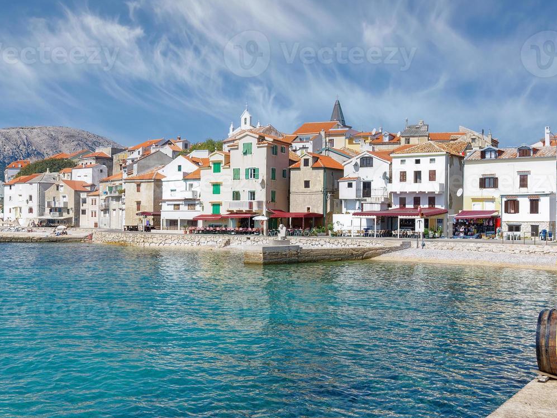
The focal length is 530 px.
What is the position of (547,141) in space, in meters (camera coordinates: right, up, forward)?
(29.73, 7.50, 57.45)

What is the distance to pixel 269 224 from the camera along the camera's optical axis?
63.0 meters

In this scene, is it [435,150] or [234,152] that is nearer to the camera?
[435,150]

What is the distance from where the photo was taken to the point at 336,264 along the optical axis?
4064 centimetres

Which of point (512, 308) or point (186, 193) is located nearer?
point (512, 308)

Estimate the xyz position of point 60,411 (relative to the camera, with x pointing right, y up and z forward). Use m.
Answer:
(-4.54, -4.22, 11.13)

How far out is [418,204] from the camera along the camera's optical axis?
56.4 meters

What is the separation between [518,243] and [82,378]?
1544 inches

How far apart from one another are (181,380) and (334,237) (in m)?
41.3

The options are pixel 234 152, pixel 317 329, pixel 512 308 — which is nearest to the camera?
pixel 317 329

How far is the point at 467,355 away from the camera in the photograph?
14.5 metres

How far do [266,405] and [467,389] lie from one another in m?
4.48

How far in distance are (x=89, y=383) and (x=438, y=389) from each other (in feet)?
27.0

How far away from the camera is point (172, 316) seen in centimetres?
2111

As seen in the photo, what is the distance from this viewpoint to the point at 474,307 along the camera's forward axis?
2193 cm

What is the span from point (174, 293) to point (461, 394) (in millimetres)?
18332

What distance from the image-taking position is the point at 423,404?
35.8 ft

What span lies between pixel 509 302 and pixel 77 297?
20382 millimetres

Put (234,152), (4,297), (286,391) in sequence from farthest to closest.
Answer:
1. (234,152)
2. (4,297)
3. (286,391)

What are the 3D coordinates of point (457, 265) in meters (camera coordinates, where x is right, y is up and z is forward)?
(13.08, -4.14, 38.34)

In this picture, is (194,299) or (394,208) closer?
(194,299)

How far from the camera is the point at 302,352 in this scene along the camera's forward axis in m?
15.3

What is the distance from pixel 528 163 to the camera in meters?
51.2
